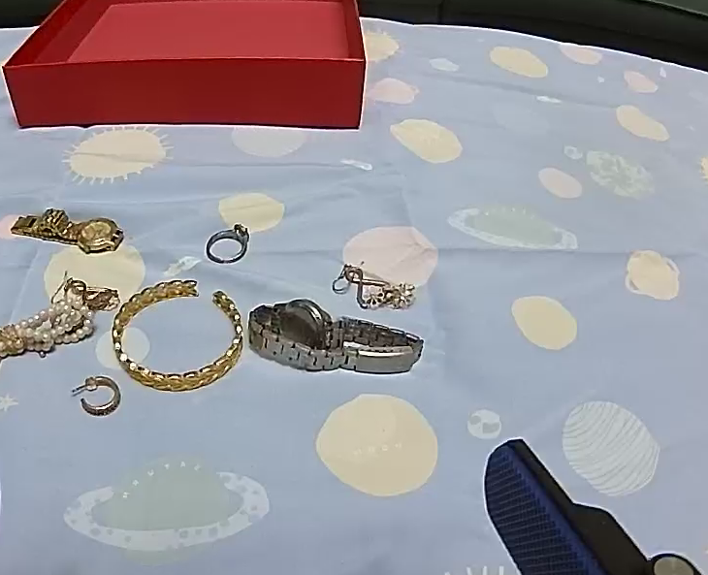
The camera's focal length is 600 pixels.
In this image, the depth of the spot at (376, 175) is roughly 34.7 centimeters.
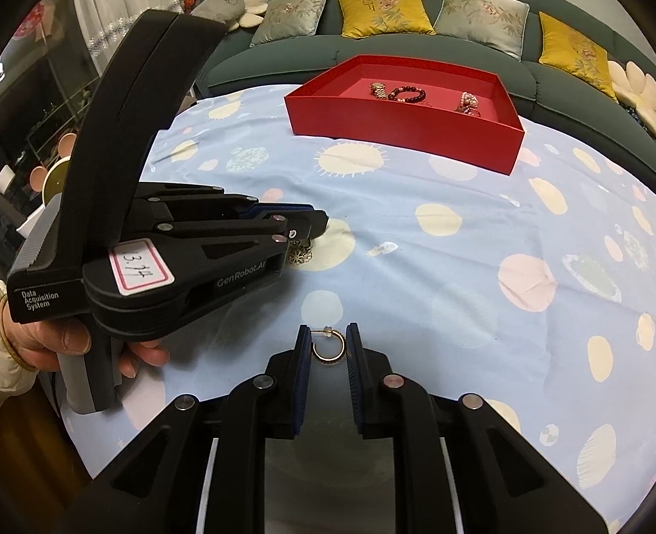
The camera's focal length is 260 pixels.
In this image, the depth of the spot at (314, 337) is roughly 14.1 centimeters.
